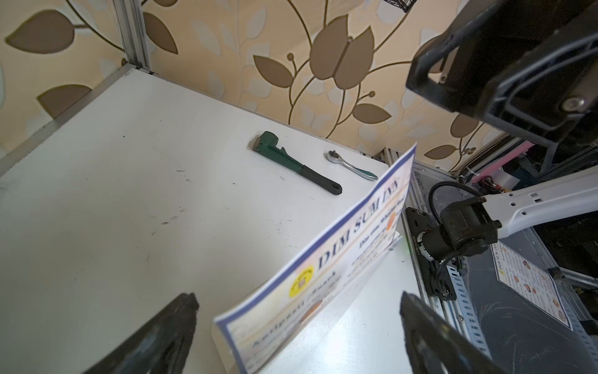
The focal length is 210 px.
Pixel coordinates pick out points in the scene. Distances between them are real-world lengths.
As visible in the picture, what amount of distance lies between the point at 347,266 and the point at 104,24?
0.62m

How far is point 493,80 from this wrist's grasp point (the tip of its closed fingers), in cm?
15.1

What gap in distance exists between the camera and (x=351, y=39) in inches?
18.72

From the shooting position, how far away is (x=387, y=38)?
1.542 feet

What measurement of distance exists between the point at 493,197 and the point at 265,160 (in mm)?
448

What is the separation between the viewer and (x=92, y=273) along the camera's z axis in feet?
0.86

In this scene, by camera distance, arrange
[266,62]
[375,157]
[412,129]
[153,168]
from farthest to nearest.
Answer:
1. [375,157]
2. [412,129]
3. [266,62]
4. [153,168]

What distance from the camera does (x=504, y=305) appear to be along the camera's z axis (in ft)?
1.57

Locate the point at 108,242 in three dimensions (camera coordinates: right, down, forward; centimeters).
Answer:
(-26.2, 7.3, 28.6)

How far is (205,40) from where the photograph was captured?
497 mm

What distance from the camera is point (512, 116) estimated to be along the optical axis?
0.417 ft

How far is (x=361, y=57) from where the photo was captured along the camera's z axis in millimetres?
501

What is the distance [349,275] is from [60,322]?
12.73 inches

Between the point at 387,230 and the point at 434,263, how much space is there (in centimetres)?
34.0

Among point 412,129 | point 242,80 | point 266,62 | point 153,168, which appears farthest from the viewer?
point 412,129

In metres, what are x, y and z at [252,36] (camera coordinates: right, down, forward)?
(-0.105, -0.327, 0.484)

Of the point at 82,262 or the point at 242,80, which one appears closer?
the point at 82,262

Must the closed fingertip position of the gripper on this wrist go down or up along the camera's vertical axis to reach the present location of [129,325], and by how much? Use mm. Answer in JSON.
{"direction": "down", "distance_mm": 107}

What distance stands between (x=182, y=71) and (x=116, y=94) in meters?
0.18

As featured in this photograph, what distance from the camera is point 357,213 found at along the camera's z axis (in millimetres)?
151

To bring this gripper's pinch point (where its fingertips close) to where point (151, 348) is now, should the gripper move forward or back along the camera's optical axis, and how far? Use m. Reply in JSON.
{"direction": "back", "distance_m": 0.028}

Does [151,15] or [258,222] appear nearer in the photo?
[258,222]

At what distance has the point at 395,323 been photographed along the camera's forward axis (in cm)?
36.8

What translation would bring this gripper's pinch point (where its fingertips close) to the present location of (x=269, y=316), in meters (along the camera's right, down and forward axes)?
(-0.019, 0.030, 0.043)

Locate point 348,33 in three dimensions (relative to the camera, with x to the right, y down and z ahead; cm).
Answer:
(11.4, -32.2, 46.8)

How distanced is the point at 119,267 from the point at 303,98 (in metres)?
0.52
